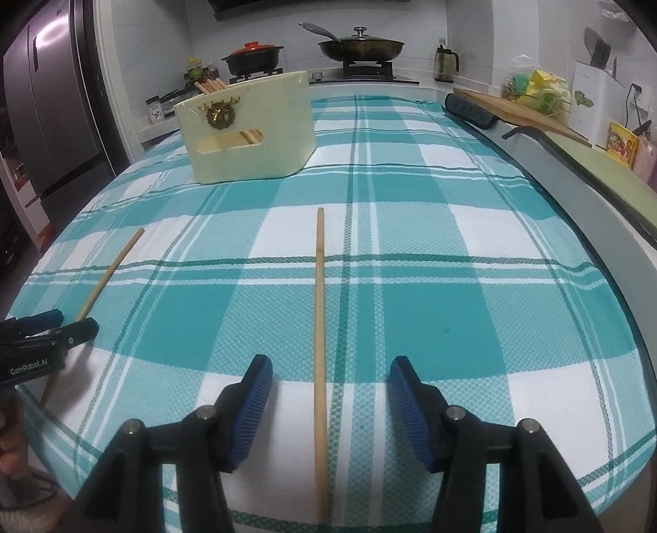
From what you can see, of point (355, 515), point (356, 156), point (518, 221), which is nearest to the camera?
point (355, 515)

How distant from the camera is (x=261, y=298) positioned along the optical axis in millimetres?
176

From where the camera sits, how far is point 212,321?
0.16 metres

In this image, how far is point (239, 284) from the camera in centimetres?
18.7

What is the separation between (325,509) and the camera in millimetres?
81

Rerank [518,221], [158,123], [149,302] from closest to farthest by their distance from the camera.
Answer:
[149,302] < [518,221] < [158,123]

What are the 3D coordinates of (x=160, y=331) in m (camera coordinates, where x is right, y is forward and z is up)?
(-0.121, 0.161, -0.044)

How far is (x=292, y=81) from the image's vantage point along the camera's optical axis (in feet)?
0.82

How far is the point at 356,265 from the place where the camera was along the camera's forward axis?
19.0cm

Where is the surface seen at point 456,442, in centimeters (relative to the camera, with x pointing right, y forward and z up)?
(3.7, 5.8, -5.0)

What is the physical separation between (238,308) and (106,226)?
325 mm

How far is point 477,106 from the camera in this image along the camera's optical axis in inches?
15.30

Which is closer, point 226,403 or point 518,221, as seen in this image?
point 226,403

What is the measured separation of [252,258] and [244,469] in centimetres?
15.2

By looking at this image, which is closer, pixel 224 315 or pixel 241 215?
pixel 224 315

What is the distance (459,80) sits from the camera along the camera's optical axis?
83.3 cm

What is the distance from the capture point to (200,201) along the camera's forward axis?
0.962ft

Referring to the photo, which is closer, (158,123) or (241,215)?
(241,215)

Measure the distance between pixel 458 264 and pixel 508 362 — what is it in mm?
83

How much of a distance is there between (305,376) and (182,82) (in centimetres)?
139.2

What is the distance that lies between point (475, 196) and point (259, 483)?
12.05 inches

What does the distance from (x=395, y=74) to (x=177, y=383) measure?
141.1 cm

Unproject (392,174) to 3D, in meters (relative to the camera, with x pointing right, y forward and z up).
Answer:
(0.073, 0.293, 0.107)
